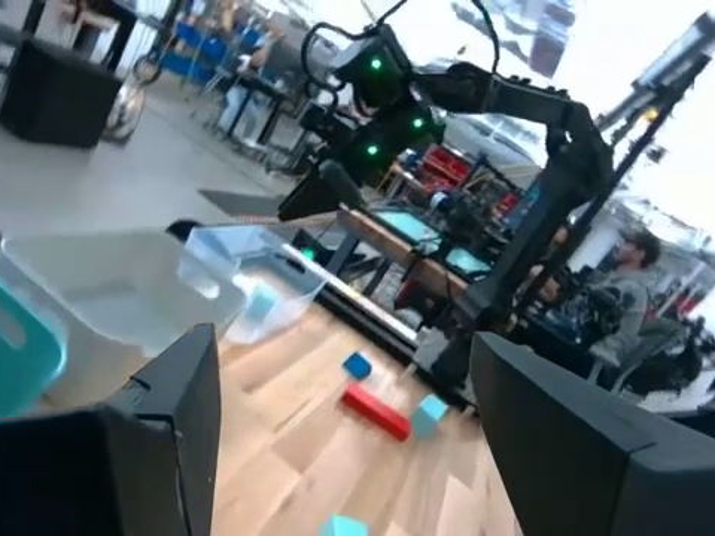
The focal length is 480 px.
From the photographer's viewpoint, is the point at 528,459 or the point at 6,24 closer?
the point at 528,459

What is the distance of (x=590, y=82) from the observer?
400.5cm

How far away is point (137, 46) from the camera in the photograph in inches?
153.99

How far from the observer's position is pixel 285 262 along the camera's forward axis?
78.3 centimetres

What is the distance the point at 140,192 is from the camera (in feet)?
10.46

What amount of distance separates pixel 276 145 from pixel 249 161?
1.091 ft

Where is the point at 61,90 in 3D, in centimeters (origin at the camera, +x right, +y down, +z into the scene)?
(-176.7, -106.4, 280.2)

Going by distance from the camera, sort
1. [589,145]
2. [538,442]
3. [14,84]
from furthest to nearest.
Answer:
[14,84] > [589,145] > [538,442]

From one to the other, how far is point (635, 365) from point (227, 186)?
10.899 feet

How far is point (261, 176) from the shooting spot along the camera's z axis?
4.81m

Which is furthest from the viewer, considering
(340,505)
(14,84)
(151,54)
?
(151,54)

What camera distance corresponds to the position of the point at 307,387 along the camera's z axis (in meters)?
0.56

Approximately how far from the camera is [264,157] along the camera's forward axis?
189.52 inches

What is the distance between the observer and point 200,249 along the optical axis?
0.55 meters

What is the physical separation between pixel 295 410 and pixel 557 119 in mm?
439

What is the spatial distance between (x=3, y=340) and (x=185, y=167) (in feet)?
13.41

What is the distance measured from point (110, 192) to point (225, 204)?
100.1 centimetres

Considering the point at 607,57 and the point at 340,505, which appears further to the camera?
the point at 607,57

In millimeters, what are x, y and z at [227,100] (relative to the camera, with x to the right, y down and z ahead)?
(-1284, -1646, 4698)

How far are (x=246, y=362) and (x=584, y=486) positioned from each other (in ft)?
1.62

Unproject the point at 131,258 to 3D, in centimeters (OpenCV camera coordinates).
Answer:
(-23.8, -1.0, 49.8)

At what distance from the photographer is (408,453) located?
55.2 cm

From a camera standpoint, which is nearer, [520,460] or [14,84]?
[520,460]
